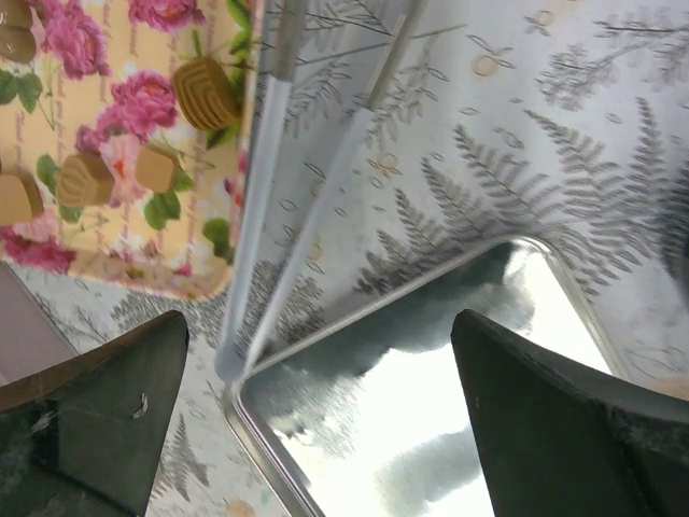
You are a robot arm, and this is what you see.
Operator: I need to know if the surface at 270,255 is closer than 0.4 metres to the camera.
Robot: yes
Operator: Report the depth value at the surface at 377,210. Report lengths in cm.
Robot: It's 22.0 centimetres away.
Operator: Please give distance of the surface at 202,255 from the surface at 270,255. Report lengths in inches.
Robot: It comes to 1.4 inches.
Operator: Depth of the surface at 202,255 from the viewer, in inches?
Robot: Looks like 9.3 inches.
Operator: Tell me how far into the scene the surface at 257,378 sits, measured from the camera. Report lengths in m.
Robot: Its depth is about 0.250 metres.
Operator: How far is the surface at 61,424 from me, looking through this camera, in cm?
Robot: The depth is 7.6 centimetres.
